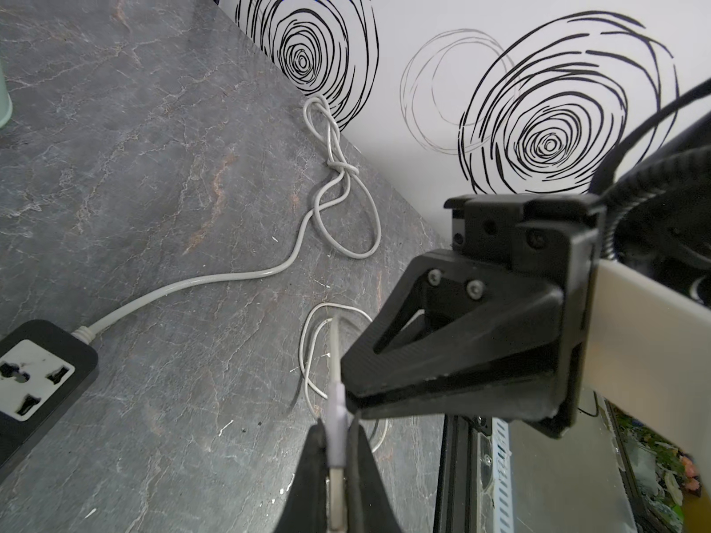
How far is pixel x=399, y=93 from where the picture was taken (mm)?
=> 600 mm from the camera.
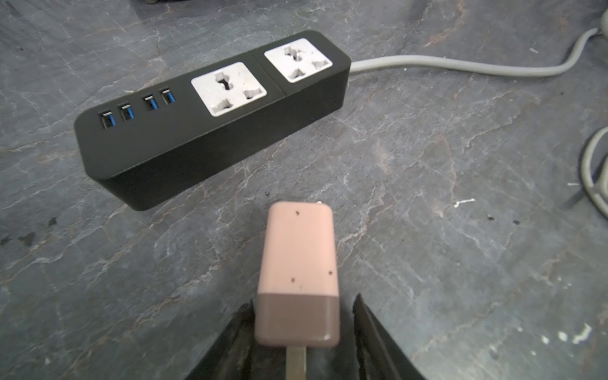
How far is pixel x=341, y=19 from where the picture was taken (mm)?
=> 224 mm from the camera.
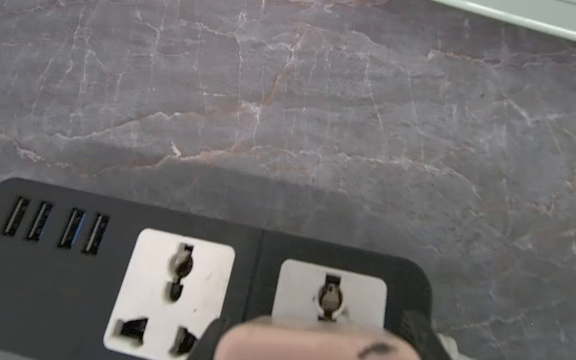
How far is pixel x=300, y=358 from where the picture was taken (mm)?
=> 73 mm from the camera.
